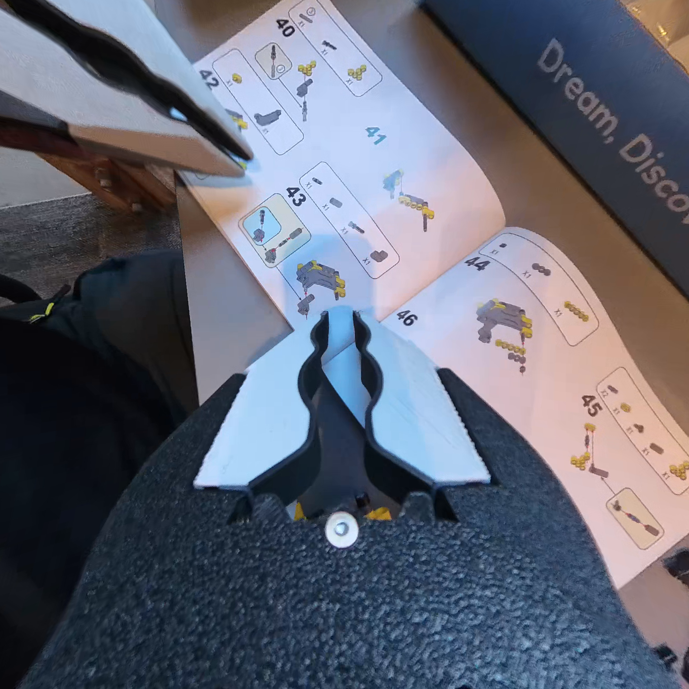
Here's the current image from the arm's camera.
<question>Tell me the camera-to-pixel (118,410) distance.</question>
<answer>Approximately 211 millimeters.</answer>
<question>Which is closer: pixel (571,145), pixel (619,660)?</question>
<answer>Looks like pixel (619,660).</answer>
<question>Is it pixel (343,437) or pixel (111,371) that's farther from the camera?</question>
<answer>That would be pixel (111,371).</answer>
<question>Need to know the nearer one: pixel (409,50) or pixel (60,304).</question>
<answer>I'd say pixel (409,50).</answer>
